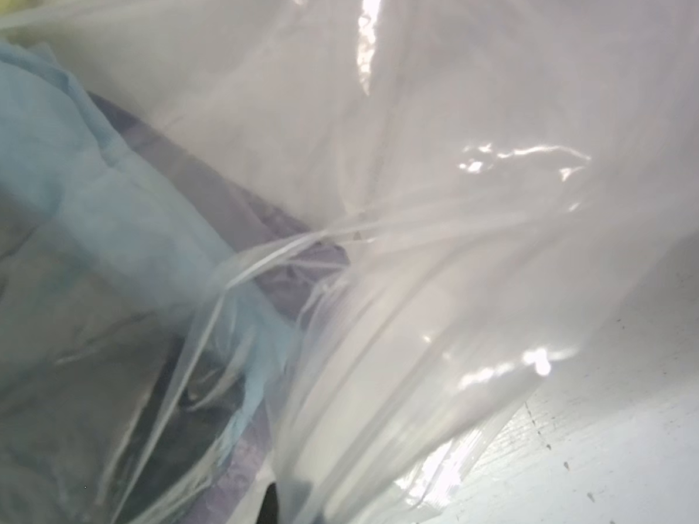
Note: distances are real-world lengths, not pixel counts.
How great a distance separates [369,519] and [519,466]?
0.087 meters

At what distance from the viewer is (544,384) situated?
0.728 feet

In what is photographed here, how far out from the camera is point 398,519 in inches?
8.92

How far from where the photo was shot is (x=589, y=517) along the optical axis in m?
0.220

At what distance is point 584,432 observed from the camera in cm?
22.0

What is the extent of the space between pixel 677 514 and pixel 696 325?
0.293ft

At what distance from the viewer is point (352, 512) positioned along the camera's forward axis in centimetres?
22.3

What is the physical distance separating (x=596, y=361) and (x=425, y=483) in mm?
108

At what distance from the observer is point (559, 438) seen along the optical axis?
221 mm

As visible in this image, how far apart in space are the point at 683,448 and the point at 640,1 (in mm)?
207

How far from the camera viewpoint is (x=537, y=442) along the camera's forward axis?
0.726ft

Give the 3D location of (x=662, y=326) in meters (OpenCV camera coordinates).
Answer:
(0.152, 0.031, 0.218)

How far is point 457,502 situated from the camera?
0.735 feet

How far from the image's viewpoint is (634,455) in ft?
0.718

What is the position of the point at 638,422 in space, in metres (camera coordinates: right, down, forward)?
(0.143, 0.076, 0.219)

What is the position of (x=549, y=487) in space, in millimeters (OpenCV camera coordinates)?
(103, 112, 221)
